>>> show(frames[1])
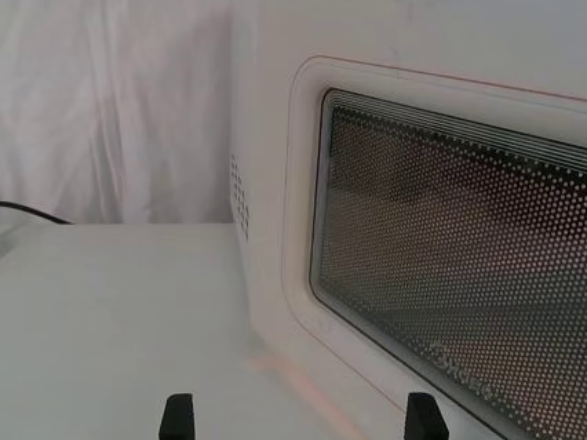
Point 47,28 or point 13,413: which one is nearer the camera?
Point 13,413
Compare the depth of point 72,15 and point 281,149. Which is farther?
Point 72,15
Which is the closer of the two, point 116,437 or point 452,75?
Point 452,75
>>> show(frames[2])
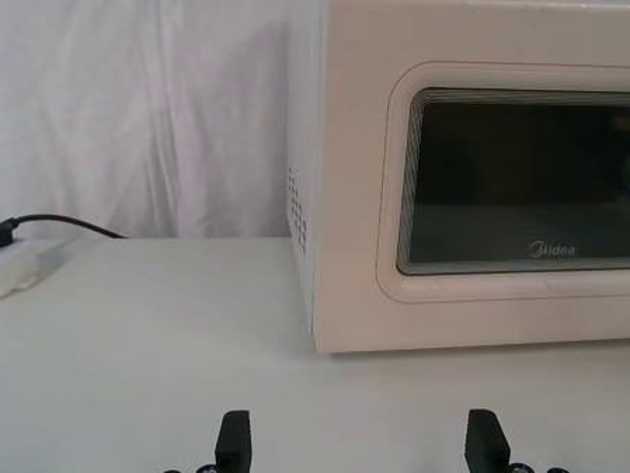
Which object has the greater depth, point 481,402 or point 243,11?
Point 243,11
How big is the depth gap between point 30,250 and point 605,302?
4.9 inches
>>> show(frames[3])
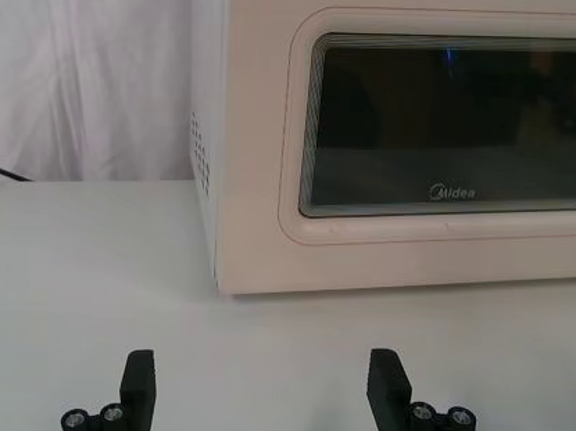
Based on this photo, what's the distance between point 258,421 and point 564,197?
11.1 inches
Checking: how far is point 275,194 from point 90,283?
6.5 inches
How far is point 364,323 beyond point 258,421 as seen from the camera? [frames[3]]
3.5 inches
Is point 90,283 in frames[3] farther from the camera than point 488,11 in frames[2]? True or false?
True
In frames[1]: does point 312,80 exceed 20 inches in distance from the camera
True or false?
False
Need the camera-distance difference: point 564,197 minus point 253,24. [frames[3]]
4.8 inches
